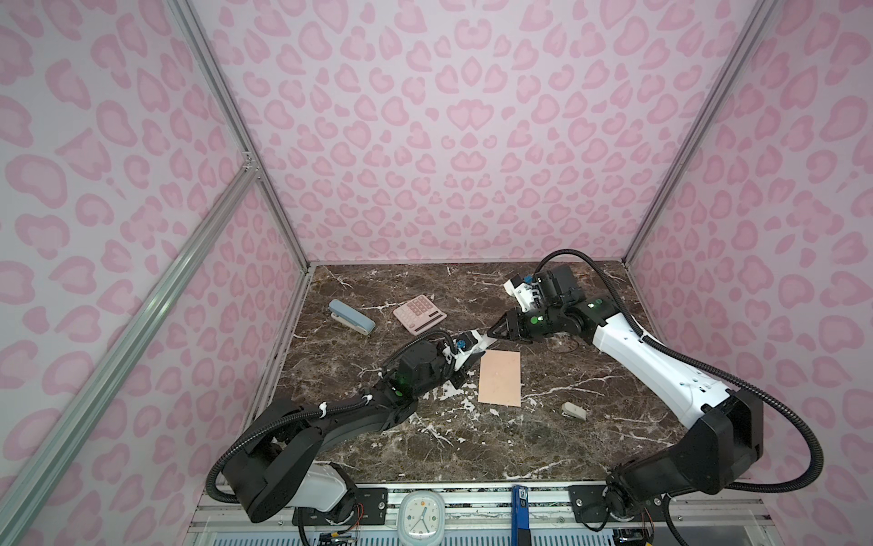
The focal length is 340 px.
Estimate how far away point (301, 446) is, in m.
0.43
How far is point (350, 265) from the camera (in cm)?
122.5
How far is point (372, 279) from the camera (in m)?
1.19
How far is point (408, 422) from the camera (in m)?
0.87
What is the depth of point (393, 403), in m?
0.62
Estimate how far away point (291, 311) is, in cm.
115.2
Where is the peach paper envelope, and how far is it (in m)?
(499, 383), 0.938 m
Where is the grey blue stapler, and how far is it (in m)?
(347, 315), 1.028 m
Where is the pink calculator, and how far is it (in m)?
(419, 313), 1.066 m
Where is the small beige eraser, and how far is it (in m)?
(569, 408), 0.849 m
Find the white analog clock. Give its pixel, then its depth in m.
(420, 517), 0.708 m
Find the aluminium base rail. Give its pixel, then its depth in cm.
(475, 513), 74.2 cm
